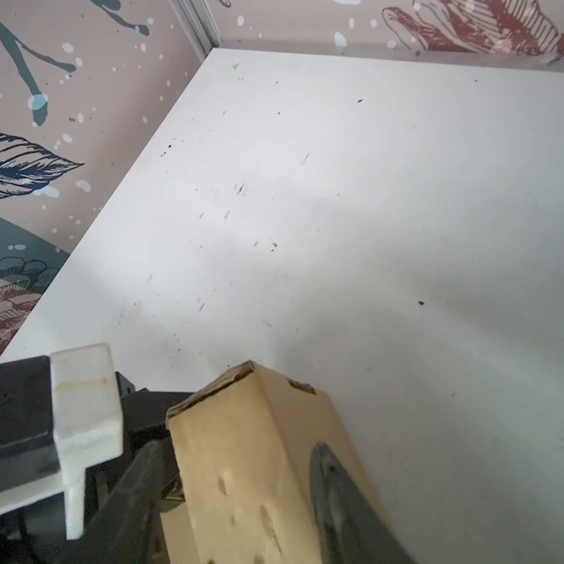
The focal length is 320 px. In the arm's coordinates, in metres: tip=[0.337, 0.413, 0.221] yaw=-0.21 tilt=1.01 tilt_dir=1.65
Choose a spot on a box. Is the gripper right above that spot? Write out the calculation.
Box: at (248, 427)
Going straight down, the gripper lands at: (273, 455)
Gap right in the image ≈ -0.011 m
Gap up in the image ≈ 0.010 m
Image right, in the arm's axes = (cos(yaw), sin(yaw)) = (cos(-0.21), sin(-0.21)) = (0.978, -0.208)
Image up, in the arm's axes = (-sin(yaw), cos(yaw)) = (0.208, 0.978)
Move = gap right · image right + gap up · image up = -0.011 · (0.978, -0.208) + 0.010 · (0.208, 0.978) = (-0.009, 0.012) m
Goal = tip + move = (0.337, 0.413) + (-0.009, 0.012) = (0.328, 0.425) m
Length of the move = √((-0.009)² + 0.012²) = 0.015 m
Lined up (within 0.02 m)? 0.015 < 0.02, so yes
